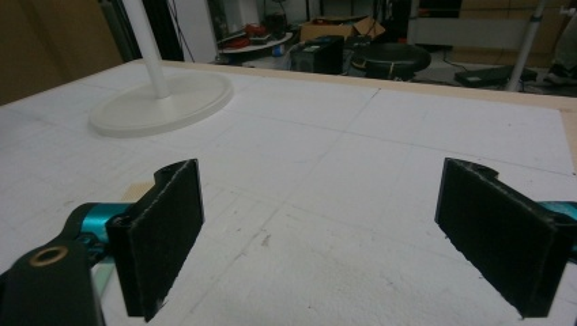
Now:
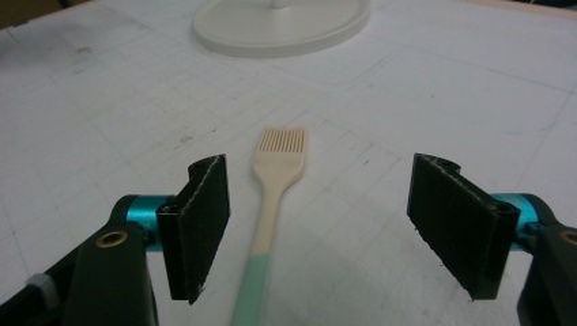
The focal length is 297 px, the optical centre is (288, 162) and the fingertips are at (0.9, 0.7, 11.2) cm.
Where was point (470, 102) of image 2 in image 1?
[280, 146]
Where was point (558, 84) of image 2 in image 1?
[337, 127]
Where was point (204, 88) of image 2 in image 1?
[91, 164]
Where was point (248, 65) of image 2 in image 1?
[131, 143]
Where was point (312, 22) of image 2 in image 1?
[185, 105]
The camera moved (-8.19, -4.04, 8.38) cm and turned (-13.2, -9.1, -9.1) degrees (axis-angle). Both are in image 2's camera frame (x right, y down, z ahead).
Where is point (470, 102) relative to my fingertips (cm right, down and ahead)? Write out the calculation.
In image 1: (280, 146)
Lens distortion: small
Corrected for the turn = (280, 146) rotated by (13.2, 9.1, 9.1) degrees = (336, 78)
Shift in x = 336 − 470 = -134 px
Pixels from centre = 336 − 288 = 48 px
Depth = (focal length × move right − pixels from centre × move ahead) ÷ shift = (297 × (-8.19) − 48 × 8.38) ÷ (-134) = (-2432.43 − 402.24) ÷ (-134) = -2834.67 ÷ (-134) = 21.2 cm
Right of the camera ≈ 13.2 cm
Down from the camera ≈ -4.3 cm
Offset = (right, down, depth) − fingertips = (13.2, -4.3, 21.2) − (0.9, 0.7, 11.2) = (12.3, -5.0, 10.0) cm
Would closing now pinch that exact spot? no
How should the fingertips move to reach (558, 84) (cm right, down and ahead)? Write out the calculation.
In image 1: (337, 127)
Lens distortion: small
Corrected for the turn = (337, 127) rotated by (13.2, 9.1, 9.1) degrees = (403, 65)
Shift in x = 403 − 558 = -155 px
Pixels from centre = 403 − 288 = 115 px
Depth = (focal length × move right − pixels from centre × move ahead) ÷ shift = (297 × (-8.19) − 115 × 8.38) ÷ (-155) = (-2432.43 − 963.7) ÷ (-155) = -3396.13 ÷ (-155) = 21.9 cm
Right of the camera ≈ 20.2 cm
Down from the camera ≈ -5.8 cm
Offset = (right, down, depth) − fingertips = (20.2, -5.8, 21.9) − (0.9, 0.7, 11.2) = (19.3, -6.5, 10.7) cm
Would closing now pinch that exact spot? no
